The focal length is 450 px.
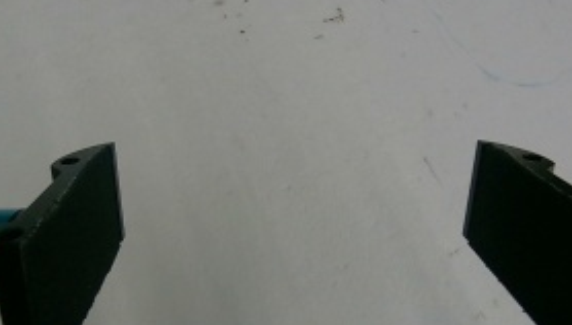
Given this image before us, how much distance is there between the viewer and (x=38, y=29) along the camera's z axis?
0.21m

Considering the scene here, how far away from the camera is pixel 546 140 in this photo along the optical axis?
9.71 inches

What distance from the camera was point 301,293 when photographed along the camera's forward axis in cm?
18.9

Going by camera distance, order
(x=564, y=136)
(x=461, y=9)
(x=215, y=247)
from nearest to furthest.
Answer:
(x=215, y=247), (x=564, y=136), (x=461, y=9)

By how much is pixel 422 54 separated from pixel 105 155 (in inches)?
8.03

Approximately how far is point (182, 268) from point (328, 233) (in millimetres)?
65

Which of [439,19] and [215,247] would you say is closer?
[215,247]

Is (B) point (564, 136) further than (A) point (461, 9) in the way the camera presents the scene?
No

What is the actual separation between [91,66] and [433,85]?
17.6 cm

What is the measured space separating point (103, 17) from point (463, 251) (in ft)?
0.68

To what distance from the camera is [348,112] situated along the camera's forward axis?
228 mm

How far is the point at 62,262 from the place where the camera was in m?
0.07

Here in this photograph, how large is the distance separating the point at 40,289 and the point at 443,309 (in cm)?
17.6

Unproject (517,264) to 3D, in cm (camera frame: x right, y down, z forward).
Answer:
(4.4, 1.9, 9.0)

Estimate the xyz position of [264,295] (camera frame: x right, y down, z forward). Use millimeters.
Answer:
(-9, 54, 186)

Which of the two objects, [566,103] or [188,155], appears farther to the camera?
[566,103]

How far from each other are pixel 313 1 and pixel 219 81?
78 mm

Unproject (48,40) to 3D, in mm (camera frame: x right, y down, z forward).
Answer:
(-116, -60, 206)

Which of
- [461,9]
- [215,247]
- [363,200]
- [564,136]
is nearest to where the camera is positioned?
[215,247]

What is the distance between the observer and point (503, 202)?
9.4 cm

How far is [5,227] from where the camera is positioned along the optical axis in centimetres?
6.3

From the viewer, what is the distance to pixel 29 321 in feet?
0.20

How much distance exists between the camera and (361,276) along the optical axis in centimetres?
19.8
